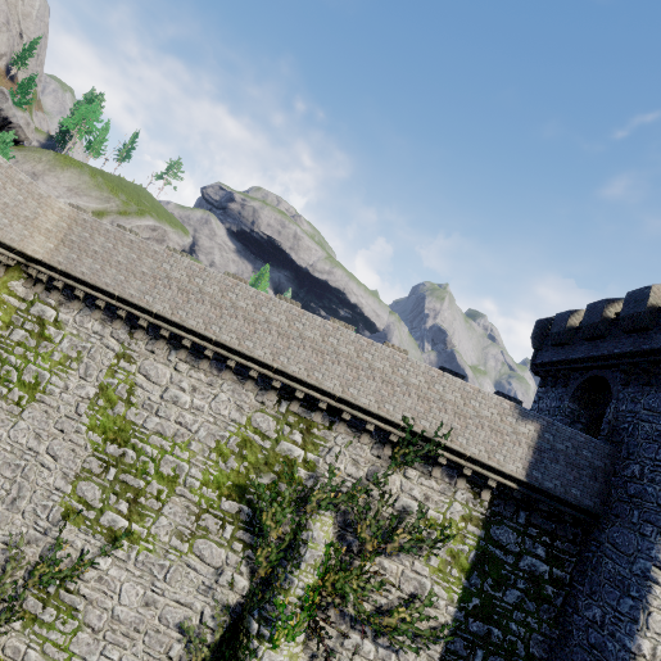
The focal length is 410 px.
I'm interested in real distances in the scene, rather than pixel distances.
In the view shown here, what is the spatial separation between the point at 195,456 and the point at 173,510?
2.07m

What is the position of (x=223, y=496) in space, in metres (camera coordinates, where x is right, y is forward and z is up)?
(-4.13, 15.93, -6.29)

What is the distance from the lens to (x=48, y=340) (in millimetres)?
16320

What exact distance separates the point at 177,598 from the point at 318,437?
766cm

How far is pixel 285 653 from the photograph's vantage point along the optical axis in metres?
14.5

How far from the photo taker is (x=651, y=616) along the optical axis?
1343 cm

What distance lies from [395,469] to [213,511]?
7148 millimetres

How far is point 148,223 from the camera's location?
55350 millimetres

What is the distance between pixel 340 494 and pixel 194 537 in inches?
225

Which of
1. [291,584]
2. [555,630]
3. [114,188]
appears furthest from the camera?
[114,188]

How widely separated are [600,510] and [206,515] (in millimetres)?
14706

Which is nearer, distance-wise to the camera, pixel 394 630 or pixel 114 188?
pixel 394 630

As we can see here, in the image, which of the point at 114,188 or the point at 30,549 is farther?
the point at 114,188

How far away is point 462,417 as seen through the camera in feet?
53.9

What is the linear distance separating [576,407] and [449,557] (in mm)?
9927

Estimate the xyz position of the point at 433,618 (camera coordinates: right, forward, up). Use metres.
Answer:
(3.58, 15.50, -10.17)

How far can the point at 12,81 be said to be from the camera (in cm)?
6499

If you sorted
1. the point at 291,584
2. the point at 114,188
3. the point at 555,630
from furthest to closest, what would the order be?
the point at 114,188 > the point at 555,630 > the point at 291,584

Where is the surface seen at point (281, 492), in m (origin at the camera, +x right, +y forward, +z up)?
(-1.93, 16.09, -6.16)

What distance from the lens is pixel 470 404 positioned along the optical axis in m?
16.5

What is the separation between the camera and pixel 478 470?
53.3 feet

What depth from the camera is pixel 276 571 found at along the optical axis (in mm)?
15316
